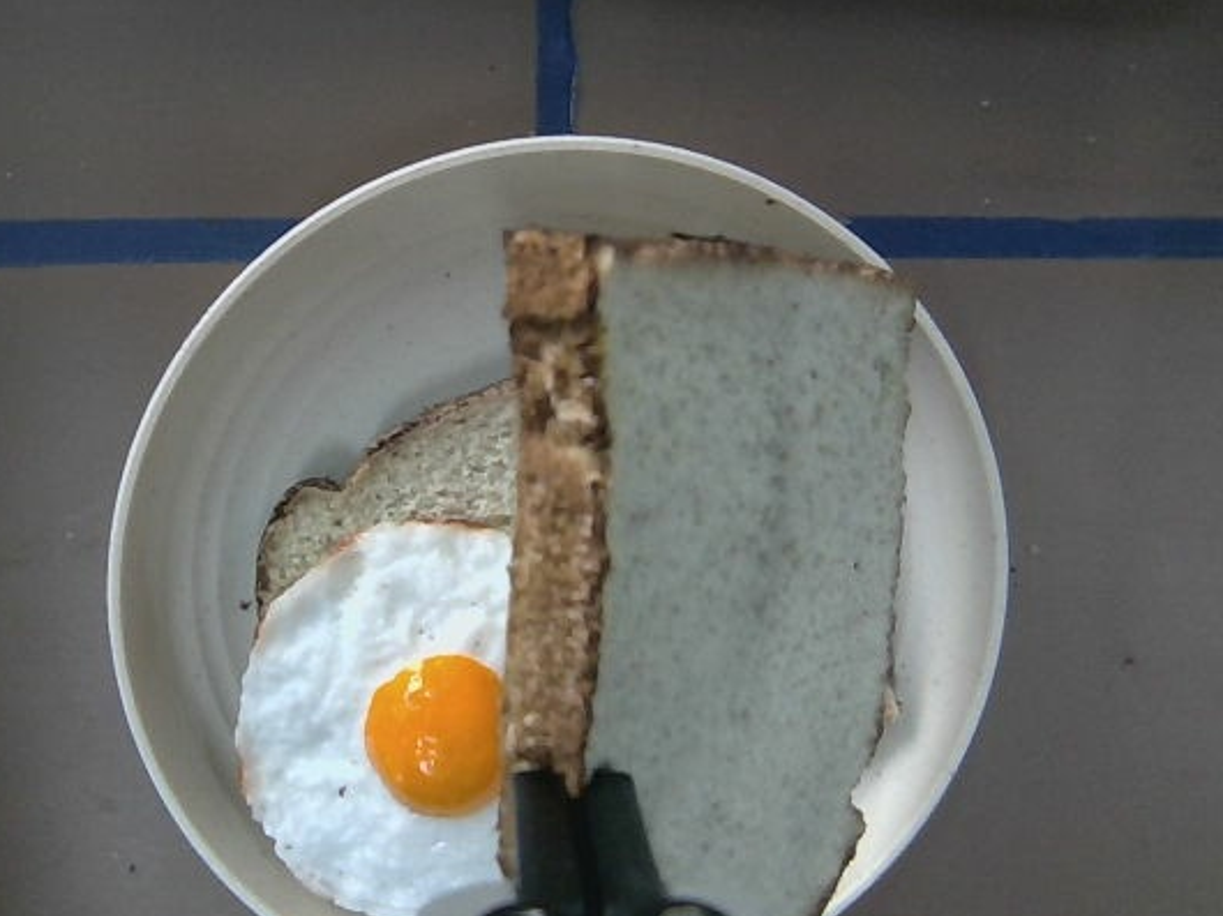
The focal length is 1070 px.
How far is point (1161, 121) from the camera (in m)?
0.26
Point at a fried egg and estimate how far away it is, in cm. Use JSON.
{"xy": [372, 684], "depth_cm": 23.4}
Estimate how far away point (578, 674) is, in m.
0.15
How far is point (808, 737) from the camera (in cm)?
18.1
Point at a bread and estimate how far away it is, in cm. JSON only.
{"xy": [714, 384], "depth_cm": 15.4}
